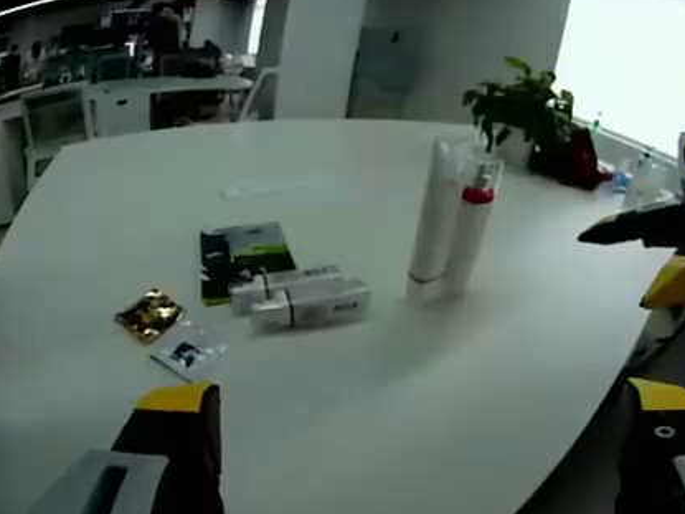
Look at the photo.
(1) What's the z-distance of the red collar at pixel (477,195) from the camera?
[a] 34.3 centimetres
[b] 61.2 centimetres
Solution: a
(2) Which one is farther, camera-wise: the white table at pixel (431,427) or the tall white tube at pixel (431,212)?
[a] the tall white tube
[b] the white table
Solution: a
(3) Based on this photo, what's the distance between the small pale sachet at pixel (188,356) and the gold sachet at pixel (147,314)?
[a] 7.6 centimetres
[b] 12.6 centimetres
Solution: a
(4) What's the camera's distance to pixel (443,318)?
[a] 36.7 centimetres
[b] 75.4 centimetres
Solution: a
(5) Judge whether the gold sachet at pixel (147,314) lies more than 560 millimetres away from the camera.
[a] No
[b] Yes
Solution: a
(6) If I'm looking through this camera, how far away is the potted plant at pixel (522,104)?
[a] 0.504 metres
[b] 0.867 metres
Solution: b
